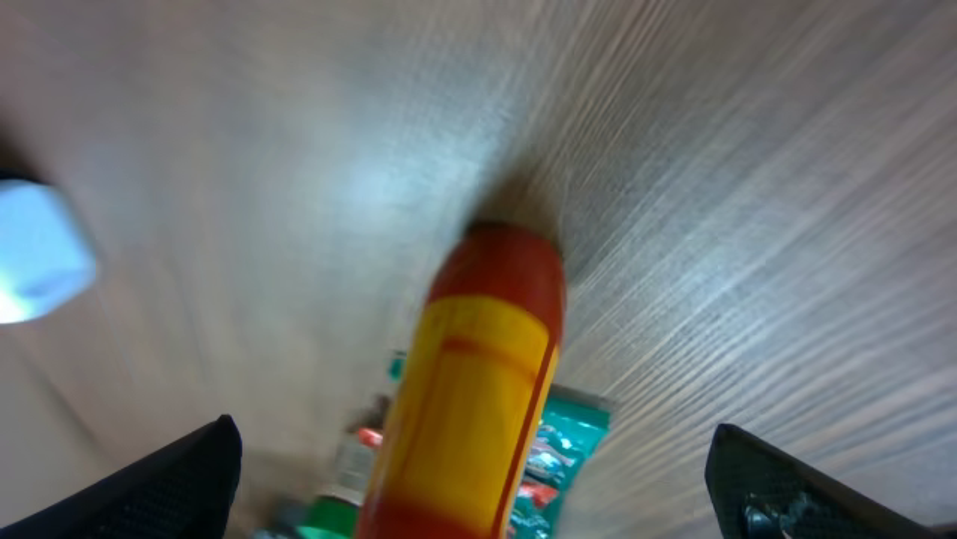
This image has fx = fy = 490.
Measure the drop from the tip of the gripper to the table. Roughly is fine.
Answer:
Roughly 12 centimeters.
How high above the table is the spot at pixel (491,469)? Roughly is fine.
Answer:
Roughly 10 centimeters.
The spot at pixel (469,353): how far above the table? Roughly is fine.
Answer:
Roughly 7 centimeters.
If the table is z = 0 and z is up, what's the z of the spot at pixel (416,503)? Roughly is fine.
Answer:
Roughly 12 centimeters.
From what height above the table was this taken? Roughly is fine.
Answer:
Roughly 16 centimeters.
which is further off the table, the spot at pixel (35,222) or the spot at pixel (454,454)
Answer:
The spot at pixel (454,454).
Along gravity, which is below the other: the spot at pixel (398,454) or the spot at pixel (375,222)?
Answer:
The spot at pixel (375,222).
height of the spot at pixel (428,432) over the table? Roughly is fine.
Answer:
Roughly 10 centimeters.
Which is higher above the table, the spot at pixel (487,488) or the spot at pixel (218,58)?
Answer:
The spot at pixel (487,488).
